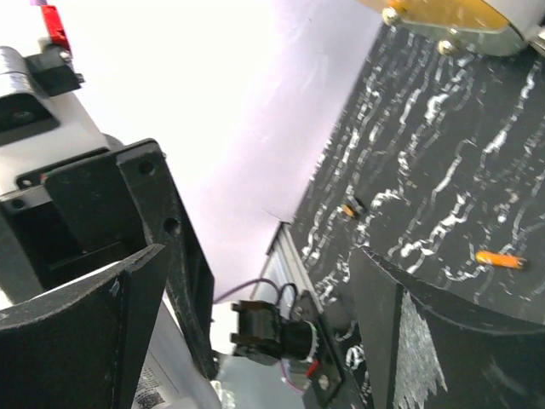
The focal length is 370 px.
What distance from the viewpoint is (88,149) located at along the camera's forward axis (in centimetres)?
19.7

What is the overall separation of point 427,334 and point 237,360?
0.941 meters

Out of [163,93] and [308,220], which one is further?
[308,220]

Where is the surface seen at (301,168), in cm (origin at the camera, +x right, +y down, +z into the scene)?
(6.2, -7.8, 80.3)

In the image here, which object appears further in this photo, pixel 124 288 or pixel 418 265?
pixel 418 265

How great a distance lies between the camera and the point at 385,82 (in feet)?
2.020

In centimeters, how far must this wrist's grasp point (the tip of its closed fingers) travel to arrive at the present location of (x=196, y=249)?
9.0

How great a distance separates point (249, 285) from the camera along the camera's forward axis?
0.928 meters

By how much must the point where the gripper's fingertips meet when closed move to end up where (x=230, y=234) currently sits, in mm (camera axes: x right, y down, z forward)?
(-90, 51, 704)

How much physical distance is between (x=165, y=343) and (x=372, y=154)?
501 mm

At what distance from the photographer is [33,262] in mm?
182

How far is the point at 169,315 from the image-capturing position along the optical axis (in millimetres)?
170

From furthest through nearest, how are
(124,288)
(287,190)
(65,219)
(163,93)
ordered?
(287,190) → (163,93) → (65,219) → (124,288)

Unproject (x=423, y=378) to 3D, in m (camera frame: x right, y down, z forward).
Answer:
(0.031, 0.036, 0.075)

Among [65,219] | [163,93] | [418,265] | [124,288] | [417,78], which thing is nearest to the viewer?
[124,288]

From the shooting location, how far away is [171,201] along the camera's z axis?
0.196 metres

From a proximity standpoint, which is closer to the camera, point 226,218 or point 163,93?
point 163,93

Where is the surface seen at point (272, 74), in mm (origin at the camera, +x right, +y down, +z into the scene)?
(-1, -246, 702)

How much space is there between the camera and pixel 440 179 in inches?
17.52

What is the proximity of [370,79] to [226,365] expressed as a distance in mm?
797

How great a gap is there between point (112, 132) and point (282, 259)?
0.433 m

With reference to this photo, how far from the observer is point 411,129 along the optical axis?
520mm

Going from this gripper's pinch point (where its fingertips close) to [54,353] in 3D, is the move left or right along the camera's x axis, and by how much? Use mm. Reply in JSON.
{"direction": "left", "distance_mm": 37}

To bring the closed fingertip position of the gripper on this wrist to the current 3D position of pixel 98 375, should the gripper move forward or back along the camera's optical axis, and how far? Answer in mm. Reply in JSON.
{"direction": "back", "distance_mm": 59}

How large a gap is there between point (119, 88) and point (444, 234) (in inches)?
23.14

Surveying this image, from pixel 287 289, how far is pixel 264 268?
156mm

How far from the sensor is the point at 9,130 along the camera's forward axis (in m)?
0.174
